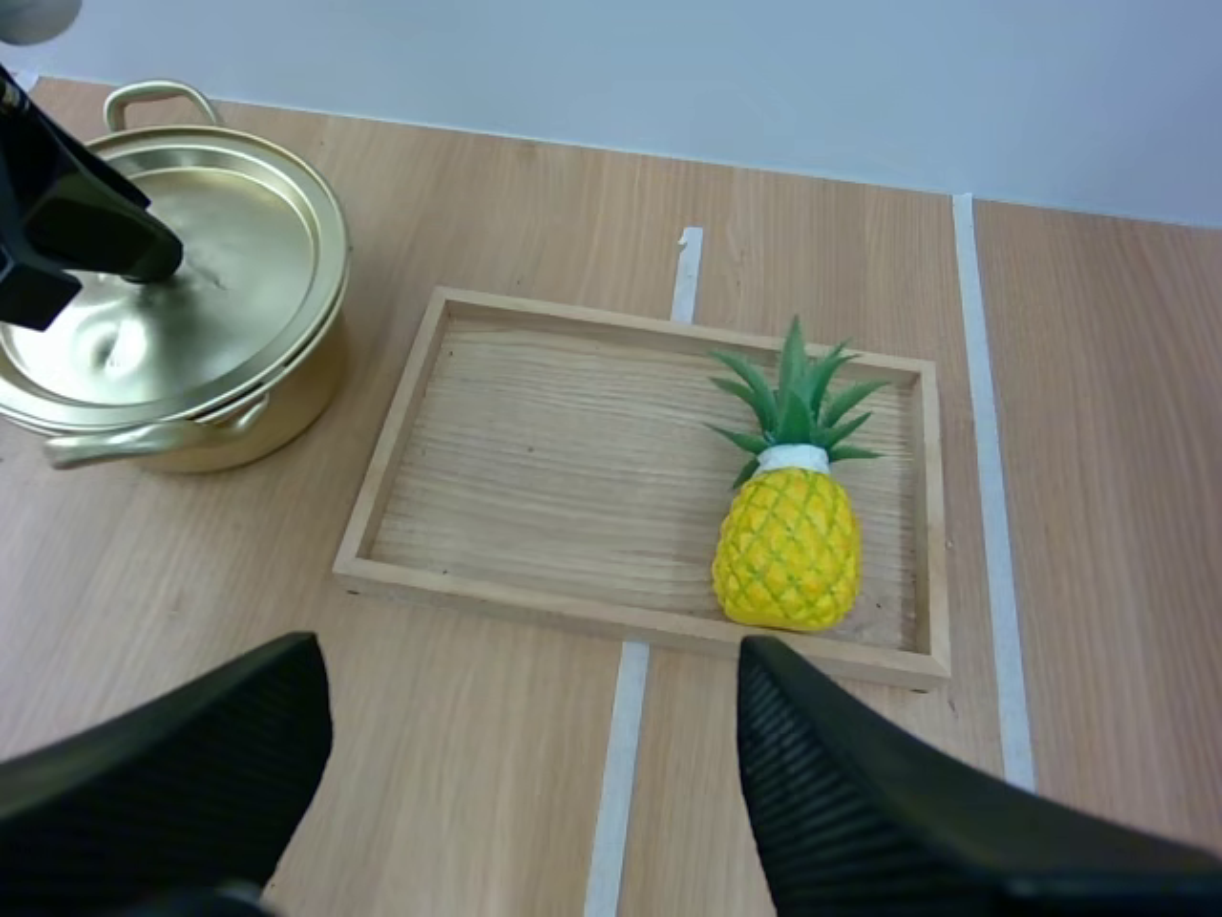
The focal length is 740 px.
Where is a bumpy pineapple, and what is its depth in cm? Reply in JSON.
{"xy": [787, 564], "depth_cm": 27.6}
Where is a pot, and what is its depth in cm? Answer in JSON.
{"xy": [197, 371], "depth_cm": 30.1}
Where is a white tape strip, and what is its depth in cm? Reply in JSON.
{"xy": [999, 564], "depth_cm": 34.6}
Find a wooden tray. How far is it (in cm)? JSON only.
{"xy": [548, 478], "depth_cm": 35.2}
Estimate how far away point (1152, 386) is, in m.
0.396
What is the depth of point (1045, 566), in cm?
34.7
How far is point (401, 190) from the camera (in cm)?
44.7
